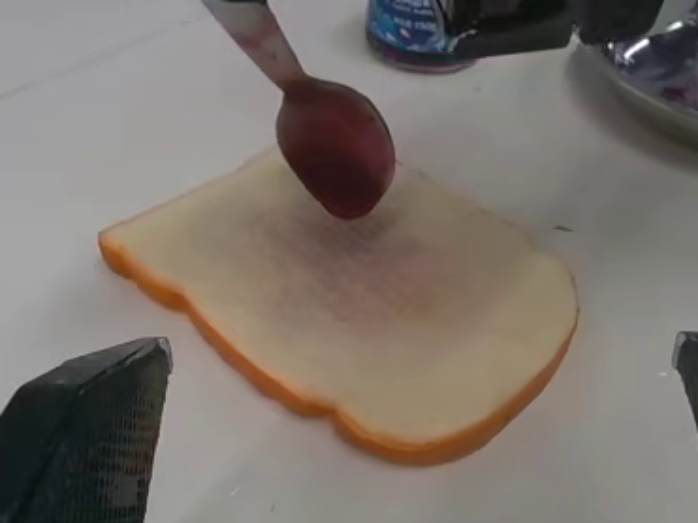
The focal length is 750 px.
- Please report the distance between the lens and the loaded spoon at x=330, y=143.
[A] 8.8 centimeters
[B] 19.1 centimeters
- B
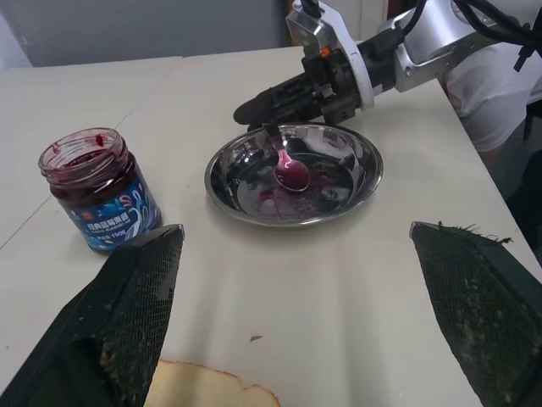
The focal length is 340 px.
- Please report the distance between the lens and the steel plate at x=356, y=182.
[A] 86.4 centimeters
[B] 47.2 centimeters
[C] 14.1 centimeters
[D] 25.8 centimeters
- D
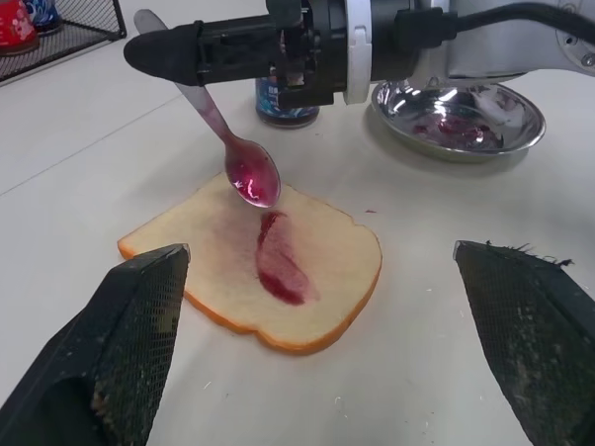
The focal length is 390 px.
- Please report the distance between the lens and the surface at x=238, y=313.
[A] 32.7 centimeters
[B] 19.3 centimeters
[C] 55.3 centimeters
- B
